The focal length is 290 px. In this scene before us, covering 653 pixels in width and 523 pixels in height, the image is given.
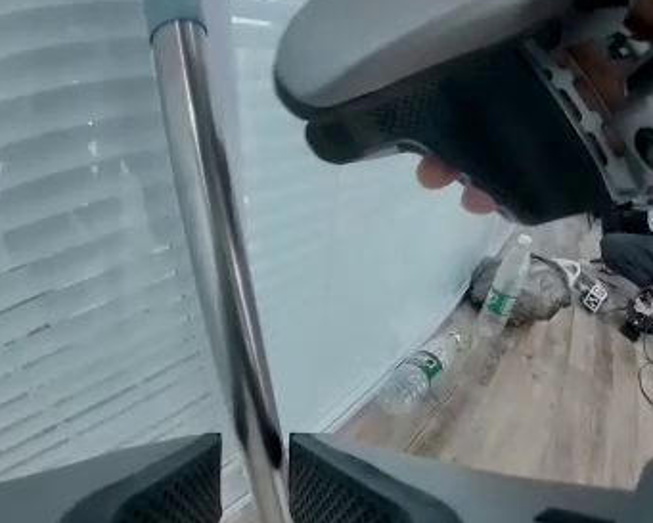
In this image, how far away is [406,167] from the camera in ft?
1.37

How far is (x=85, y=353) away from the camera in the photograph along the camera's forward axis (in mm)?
150

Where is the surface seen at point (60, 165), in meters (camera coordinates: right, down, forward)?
(-0.139, -0.058, 0.113)

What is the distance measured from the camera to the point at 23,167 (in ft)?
0.32

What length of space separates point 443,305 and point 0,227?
1.00 meters

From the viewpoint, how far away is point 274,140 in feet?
0.78

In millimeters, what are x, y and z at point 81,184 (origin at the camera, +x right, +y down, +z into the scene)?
(-135, -48, 125)

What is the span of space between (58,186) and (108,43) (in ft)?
0.27

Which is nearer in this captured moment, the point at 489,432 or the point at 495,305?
the point at 489,432

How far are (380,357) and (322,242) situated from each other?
414 millimetres

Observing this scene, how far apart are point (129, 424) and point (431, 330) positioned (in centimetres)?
85.5

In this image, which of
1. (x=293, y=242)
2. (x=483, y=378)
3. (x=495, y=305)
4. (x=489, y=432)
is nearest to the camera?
(x=293, y=242)

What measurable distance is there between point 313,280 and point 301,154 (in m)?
0.15

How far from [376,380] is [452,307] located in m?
0.48

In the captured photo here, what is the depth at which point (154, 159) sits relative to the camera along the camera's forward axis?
0.15 metres

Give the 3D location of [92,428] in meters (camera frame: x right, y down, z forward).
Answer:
(-0.190, 0.139, 0.166)

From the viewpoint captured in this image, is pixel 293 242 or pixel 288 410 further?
pixel 288 410

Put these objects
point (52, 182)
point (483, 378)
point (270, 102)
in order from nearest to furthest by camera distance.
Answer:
point (52, 182)
point (270, 102)
point (483, 378)

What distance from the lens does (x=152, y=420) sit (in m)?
0.21

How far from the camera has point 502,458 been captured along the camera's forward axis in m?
0.55

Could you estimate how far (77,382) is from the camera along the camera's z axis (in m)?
0.15

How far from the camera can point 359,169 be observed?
0.33 metres
